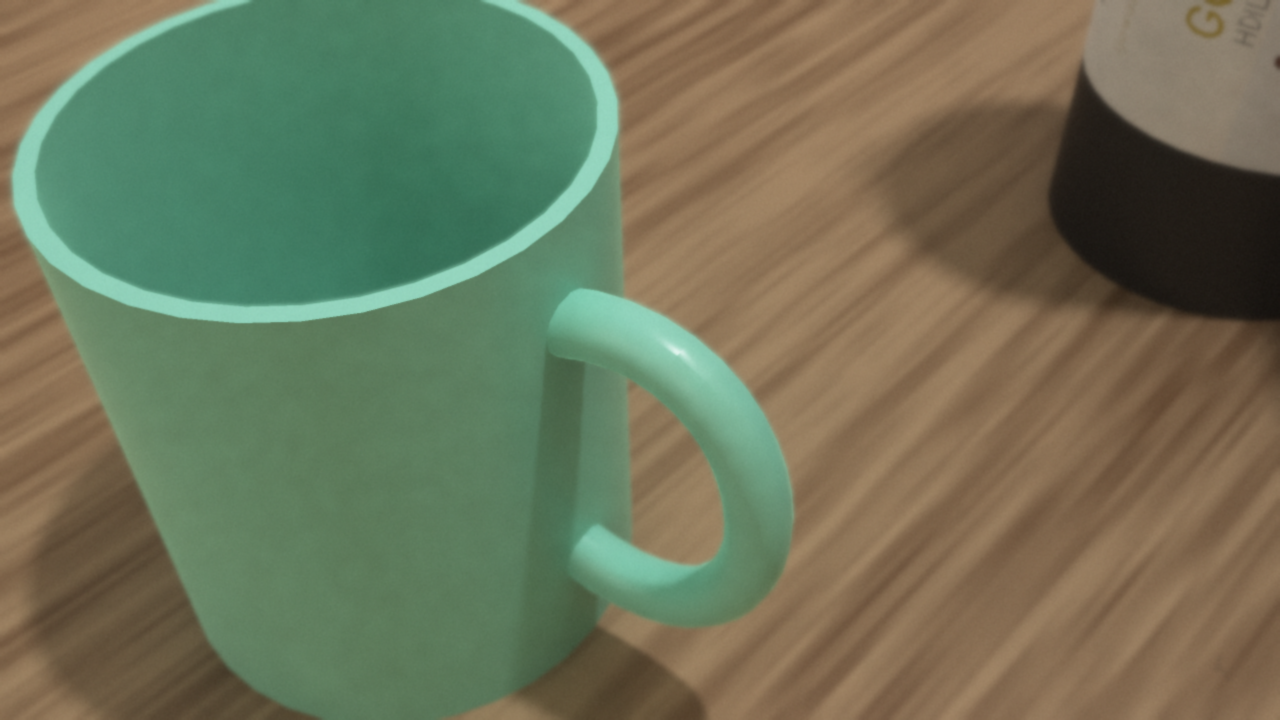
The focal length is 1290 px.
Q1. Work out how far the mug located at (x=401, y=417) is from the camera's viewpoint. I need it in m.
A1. 0.170 m

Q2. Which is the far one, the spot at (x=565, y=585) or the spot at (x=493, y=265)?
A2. the spot at (x=565, y=585)

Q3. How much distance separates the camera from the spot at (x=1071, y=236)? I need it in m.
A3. 0.306 m

